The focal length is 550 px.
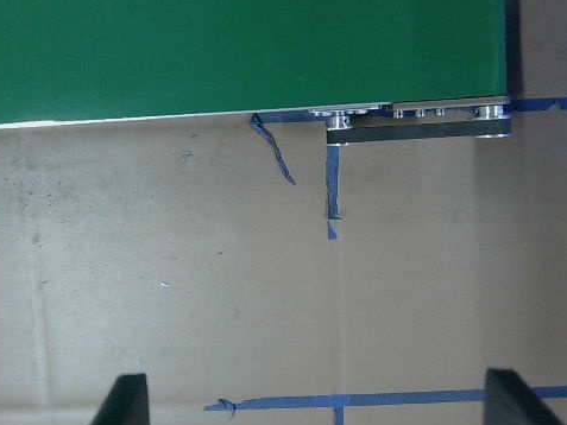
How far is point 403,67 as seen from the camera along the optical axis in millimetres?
367

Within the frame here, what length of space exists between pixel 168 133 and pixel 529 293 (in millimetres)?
325

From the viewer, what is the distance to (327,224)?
0.455m

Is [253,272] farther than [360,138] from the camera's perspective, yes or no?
Yes

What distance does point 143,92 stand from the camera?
1.208 feet

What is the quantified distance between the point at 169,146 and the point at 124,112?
78 mm

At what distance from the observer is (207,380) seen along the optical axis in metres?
0.473

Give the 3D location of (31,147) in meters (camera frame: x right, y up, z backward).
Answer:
(-0.205, 0.053, -0.444)

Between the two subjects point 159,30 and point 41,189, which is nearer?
point 159,30

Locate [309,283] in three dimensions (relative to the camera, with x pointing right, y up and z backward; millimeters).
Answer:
(22, -58, -462)

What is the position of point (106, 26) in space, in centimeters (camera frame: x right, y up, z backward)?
(-11.9, 12.5, -36.4)

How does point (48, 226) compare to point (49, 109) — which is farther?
point (48, 226)

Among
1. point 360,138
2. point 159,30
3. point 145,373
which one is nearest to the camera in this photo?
point 159,30

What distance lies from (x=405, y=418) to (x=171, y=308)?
8.62 inches

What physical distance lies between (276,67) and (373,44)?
6.7 cm

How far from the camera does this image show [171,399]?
0.475 metres

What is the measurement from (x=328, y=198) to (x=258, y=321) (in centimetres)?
11.8

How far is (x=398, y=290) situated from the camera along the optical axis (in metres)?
0.464

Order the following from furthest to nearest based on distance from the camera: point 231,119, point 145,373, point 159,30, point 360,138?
point 145,373
point 231,119
point 360,138
point 159,30

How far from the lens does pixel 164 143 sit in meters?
0.444

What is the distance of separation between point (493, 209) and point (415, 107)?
13.8 cm

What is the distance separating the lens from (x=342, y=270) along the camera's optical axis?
1.512 ft

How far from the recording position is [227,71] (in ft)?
1.205
